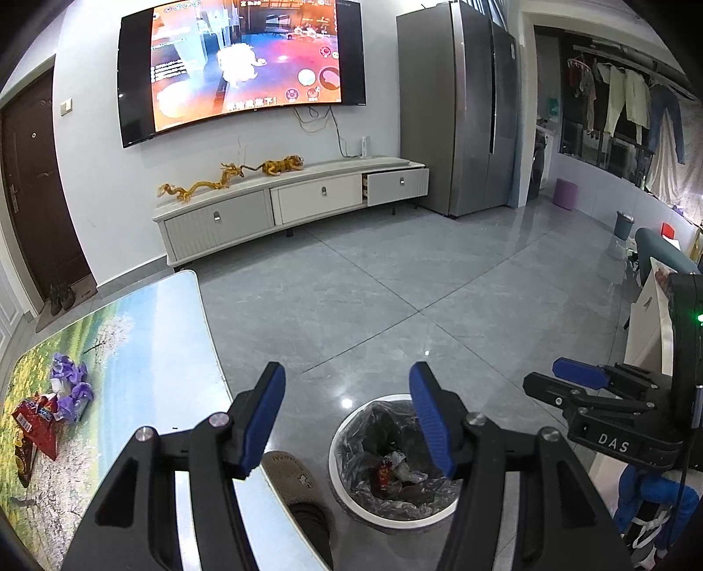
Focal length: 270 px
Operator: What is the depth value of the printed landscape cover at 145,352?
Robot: The range from the camera to the printed landscape cover at 145,352 is 1.0 ft.
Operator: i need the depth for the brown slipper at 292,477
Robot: The brown slipper at 292,477 sits 1.6 ft from the camera.
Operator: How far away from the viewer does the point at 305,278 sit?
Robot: In this image, the depth of the point at 305,278 is roughly 4.1 ft.
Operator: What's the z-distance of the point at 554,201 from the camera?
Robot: The distance between the lens and the point at 554,201 is 8.4 ft.
